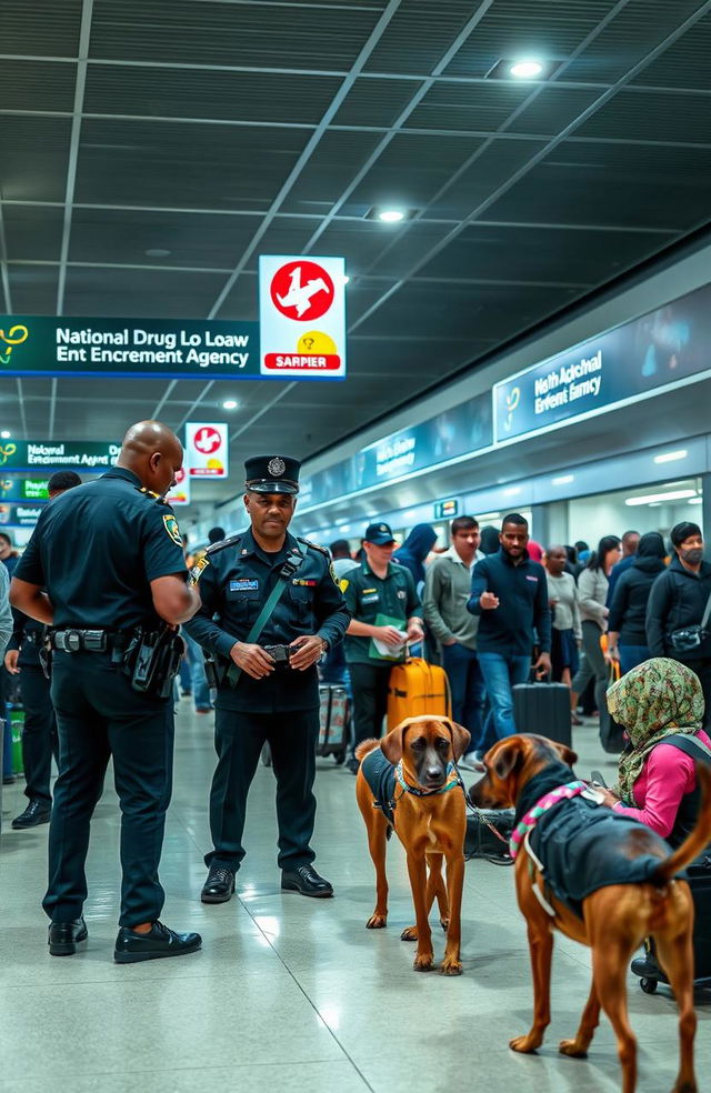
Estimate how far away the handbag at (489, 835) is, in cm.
610.2
